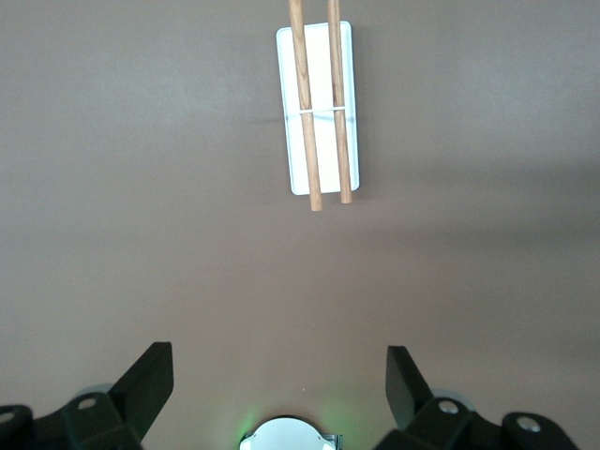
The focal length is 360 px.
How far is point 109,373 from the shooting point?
0.689 m

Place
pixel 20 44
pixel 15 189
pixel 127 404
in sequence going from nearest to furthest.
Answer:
pixel 127 404 → pixel 20 44 → pixel 15 189

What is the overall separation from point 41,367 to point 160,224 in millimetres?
390

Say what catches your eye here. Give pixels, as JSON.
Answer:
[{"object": "rack", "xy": [319, 108]}]

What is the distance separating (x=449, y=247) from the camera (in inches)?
23.49

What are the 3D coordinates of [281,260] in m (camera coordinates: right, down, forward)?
(-0.036, 0.052, 0.614)

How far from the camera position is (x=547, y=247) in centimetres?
59.0

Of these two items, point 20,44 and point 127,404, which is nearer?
point 127,404

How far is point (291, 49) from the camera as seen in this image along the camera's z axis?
519 millimetres

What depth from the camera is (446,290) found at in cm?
61.7

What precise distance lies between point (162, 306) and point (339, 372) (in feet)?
1.127

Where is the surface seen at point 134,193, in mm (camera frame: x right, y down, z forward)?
(-276, -58, 593)

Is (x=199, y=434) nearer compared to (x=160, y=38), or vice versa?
(x=160, y=38)

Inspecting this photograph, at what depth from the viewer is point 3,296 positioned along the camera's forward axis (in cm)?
65.3

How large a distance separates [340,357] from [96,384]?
0.475 meters

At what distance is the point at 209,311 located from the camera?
64.5 cm

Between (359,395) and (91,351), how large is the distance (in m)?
0.511

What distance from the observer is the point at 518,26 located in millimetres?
507
